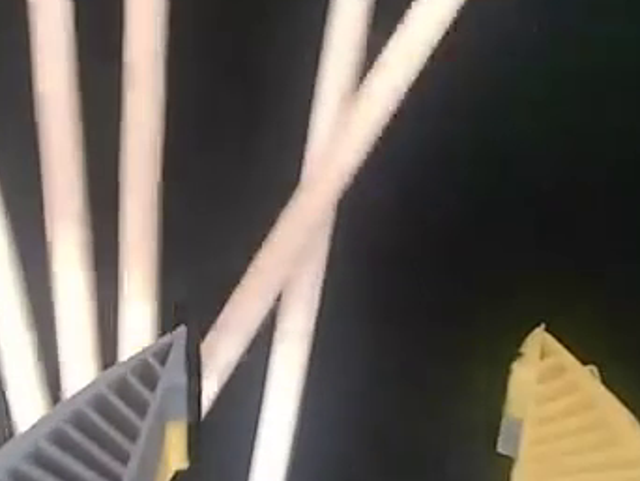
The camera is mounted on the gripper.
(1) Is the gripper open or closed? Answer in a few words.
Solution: It is open.
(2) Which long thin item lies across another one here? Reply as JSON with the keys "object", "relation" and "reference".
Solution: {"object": "slanted pale stick", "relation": "on", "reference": "more upright pale stick"}
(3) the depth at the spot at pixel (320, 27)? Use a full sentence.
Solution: Relative to the camera, the spot at pixel (320, 27) sits at a depth of 0.132 metres.
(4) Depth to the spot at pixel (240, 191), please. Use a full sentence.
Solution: The image puts the spot at pixel (240, 191) at a depth of 0.139 metres.
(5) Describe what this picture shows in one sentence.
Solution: Several long, pale sticks lie on a dark surface, two of them crossing, with a grey ridged gripper finger at the lower left and a yellow one at the lower right.
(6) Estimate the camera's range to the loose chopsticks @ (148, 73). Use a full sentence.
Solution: The z-distance from the camera to the loose chopsticks @ (148, 73) is 0.134 metres.
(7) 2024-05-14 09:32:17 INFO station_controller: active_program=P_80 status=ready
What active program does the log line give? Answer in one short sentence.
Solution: The active program is P_80.
